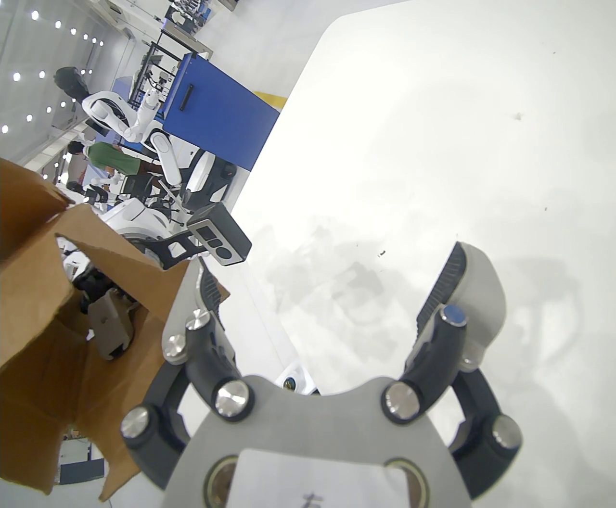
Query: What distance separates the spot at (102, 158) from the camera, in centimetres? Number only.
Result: 293.9
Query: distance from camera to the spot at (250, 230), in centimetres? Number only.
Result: 55.5
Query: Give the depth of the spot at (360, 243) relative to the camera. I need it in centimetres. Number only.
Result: 33.7
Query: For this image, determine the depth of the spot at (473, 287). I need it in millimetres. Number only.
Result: 81
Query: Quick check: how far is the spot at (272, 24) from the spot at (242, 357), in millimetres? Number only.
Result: 3864
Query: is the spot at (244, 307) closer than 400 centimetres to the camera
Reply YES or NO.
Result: YES.
